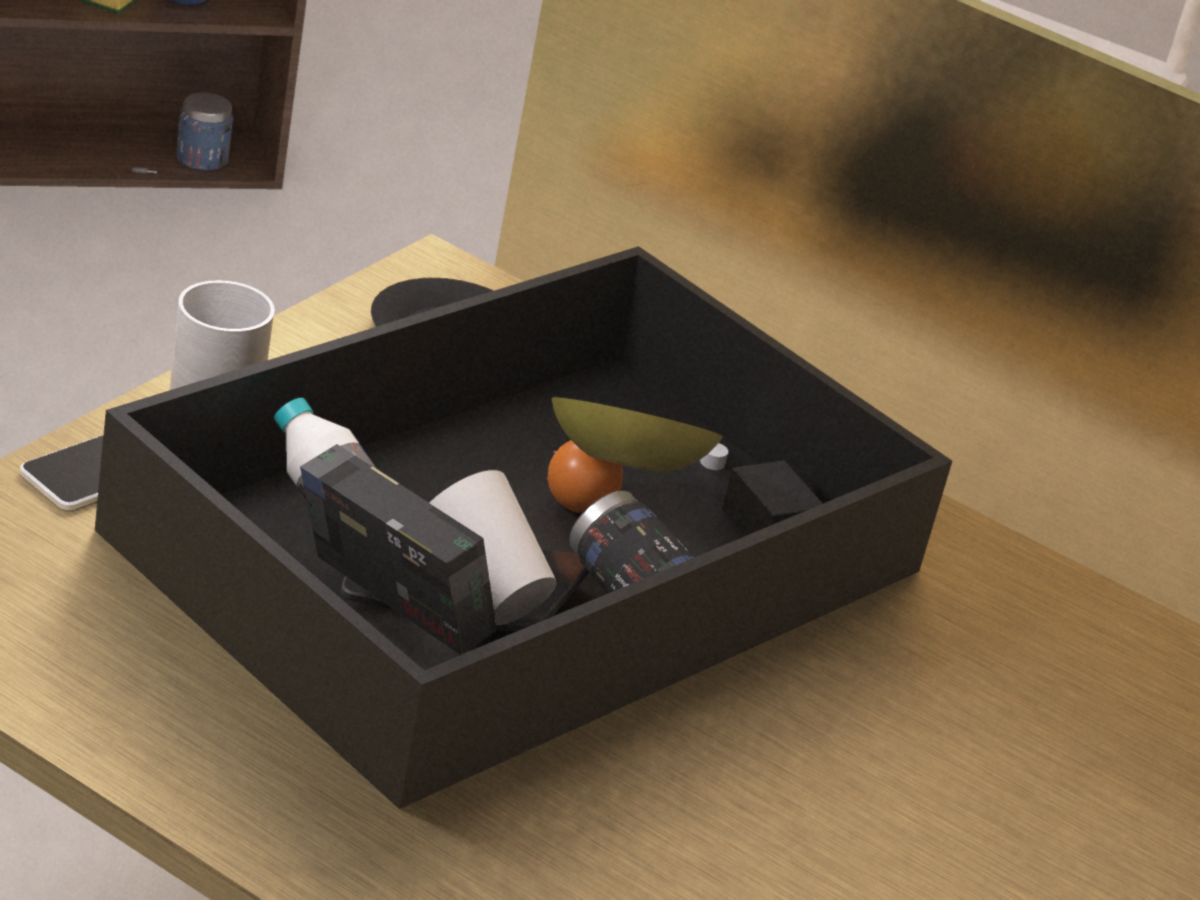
<question>At what distance from the camera does pixel (x=518, y=452) appear? Reply in plain English.</question>
<answer>2.45 m from the camera.</answer>
<question>What's the depth of pixel (x=290, y=293) in this frame? Reply in plain English.</question>
<answer>The camera is 3.90 m from pixel (x=290, y=293).</answer>
<question>Of the cap near (x=715, y=458) and the box near (x=400, y=548), which is a longer way from the camera? Reply in plain English.</question>
<answer>The cap is more distant.</answer>
<question>Estimate the camera's range to the cup near (x=502, y=541). Reply in plain English.</question>
<answer>Roughly 2.13 m.</answer>
